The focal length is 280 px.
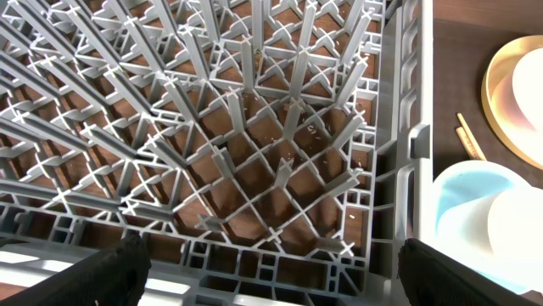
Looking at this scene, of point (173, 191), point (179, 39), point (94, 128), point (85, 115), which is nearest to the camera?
point (94, 128)

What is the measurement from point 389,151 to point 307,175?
0.287 ft

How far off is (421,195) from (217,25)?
0.275 m

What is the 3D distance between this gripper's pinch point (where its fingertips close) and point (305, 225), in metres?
0.197

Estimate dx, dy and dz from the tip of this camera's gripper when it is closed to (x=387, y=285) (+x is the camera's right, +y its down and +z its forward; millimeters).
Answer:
(95, 75, 131)

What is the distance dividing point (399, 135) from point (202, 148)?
0.640 ft

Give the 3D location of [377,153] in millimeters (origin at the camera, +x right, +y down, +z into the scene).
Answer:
(112, 0, 297)

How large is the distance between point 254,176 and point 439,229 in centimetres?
19.5

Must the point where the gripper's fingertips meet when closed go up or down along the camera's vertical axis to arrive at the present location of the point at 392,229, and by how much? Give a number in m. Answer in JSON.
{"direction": "down", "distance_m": 0.032}

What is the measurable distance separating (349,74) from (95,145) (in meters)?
0.282

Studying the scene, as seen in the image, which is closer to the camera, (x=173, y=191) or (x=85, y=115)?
(x=173, y=191)

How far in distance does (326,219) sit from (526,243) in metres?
0.158

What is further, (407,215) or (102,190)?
(102,190)

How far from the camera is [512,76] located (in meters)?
0.296

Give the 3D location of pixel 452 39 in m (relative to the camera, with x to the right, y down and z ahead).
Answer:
(0.235, -0.150, 0.359)

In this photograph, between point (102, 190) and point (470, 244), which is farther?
point (102, 190)

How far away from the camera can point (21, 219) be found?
0.271m

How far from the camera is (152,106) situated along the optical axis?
0.306 meters

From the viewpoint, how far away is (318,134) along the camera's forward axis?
0.315 m

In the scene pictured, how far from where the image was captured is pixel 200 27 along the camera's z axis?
345 mm

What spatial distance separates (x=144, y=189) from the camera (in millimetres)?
280

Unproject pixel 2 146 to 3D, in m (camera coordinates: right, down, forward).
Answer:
(-0.294, -0.007, 0.296)

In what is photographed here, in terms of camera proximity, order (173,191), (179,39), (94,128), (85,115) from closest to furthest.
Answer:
(94,128) < (173,191) < (85,115) < (179,39)

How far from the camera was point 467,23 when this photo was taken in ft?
1.205

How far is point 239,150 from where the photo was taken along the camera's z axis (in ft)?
0.999

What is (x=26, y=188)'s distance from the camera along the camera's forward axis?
234mm

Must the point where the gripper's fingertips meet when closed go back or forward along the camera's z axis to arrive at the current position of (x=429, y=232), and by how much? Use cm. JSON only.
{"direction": "forward", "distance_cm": 10.2}
